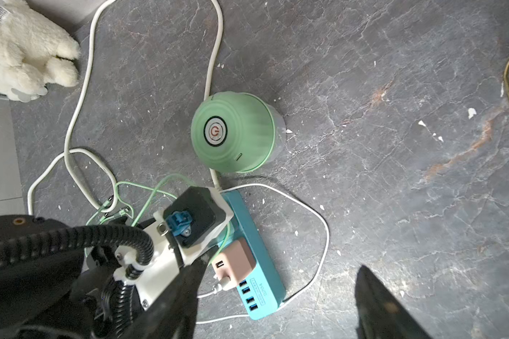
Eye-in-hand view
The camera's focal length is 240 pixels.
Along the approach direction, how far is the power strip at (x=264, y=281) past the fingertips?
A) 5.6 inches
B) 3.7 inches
A) 5.6 inches
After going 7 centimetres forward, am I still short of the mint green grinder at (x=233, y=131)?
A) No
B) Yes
B) Yes
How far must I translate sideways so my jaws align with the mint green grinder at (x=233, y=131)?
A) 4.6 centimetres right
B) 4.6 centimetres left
B) 4.6 centimetres left
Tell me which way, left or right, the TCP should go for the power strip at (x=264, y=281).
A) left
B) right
A) left
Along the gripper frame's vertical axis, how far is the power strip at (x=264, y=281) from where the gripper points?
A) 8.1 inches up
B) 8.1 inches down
B) 8.1 inches down
